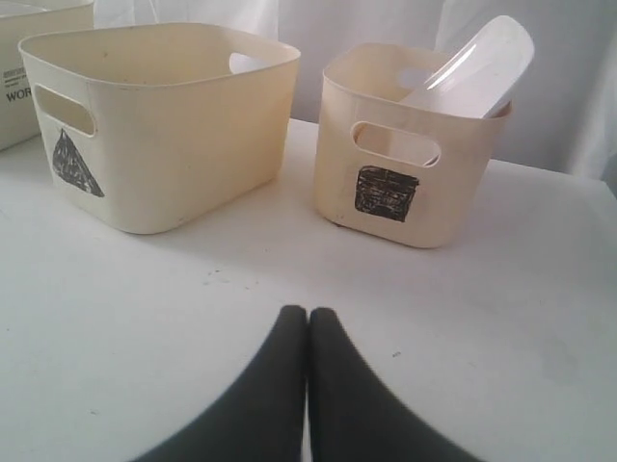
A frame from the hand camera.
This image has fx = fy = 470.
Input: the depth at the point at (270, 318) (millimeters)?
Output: around 368mm
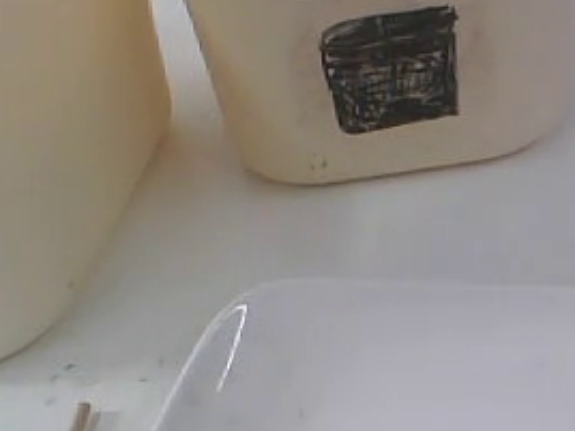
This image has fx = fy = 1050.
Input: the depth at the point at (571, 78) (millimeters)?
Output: around 511mm
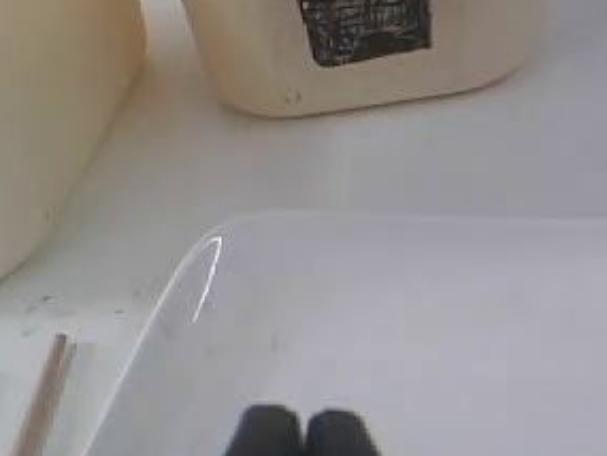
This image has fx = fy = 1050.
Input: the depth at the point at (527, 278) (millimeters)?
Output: around 362mm
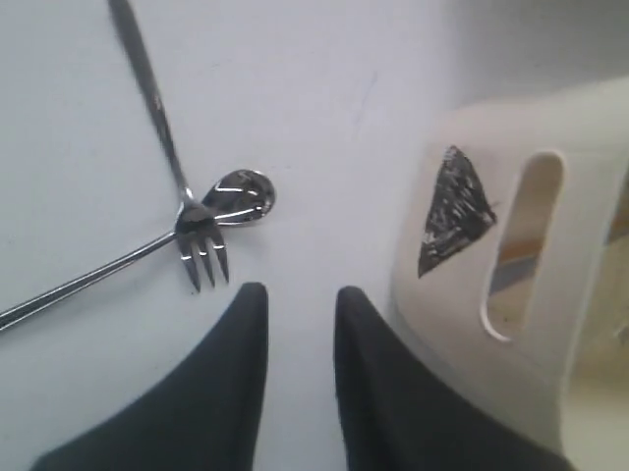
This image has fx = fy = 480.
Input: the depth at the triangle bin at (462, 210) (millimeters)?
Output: around 249mm
